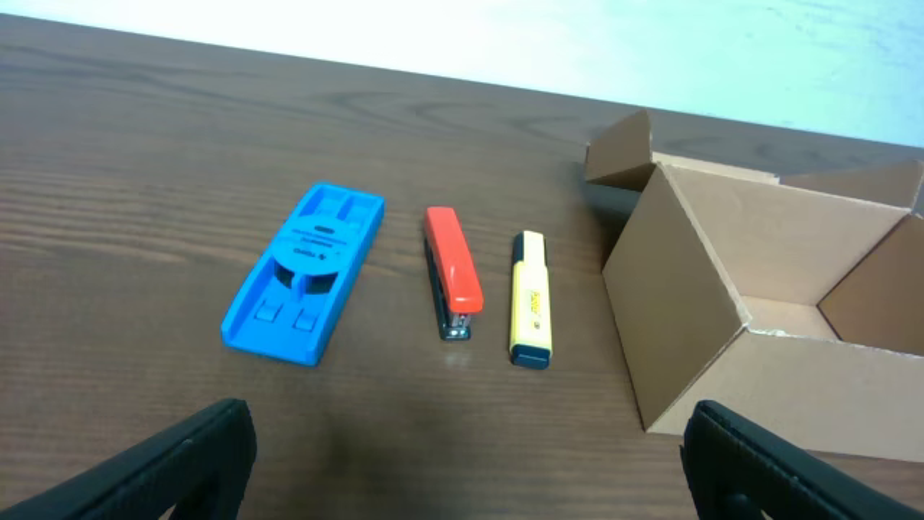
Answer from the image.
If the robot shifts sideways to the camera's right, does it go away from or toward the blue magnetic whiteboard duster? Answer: Away from.
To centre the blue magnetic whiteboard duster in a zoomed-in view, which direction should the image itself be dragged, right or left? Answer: Right.
